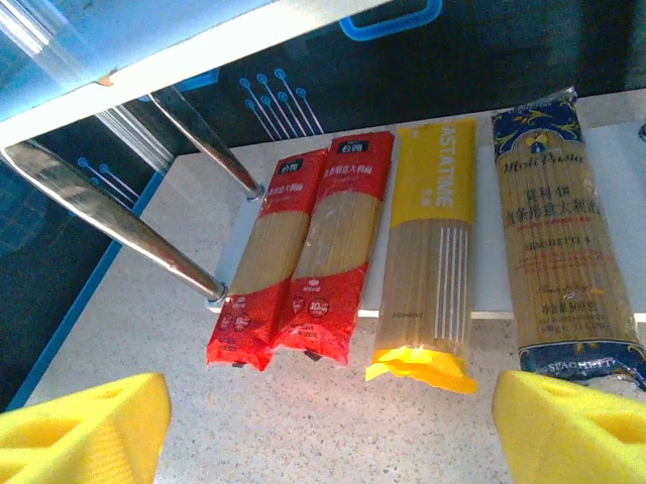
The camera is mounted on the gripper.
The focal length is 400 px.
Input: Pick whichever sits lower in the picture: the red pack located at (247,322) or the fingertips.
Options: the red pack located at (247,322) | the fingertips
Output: the fingertips
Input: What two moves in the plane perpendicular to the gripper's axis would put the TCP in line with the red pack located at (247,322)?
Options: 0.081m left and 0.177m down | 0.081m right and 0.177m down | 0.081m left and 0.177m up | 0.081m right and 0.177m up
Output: 0.081m left and 0.177m down
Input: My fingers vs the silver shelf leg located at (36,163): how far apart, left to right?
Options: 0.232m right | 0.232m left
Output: 0.232m left
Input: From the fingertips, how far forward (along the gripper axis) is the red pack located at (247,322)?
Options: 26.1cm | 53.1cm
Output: 26.1cm
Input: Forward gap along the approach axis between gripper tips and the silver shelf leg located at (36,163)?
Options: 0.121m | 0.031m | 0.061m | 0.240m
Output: 0.240m
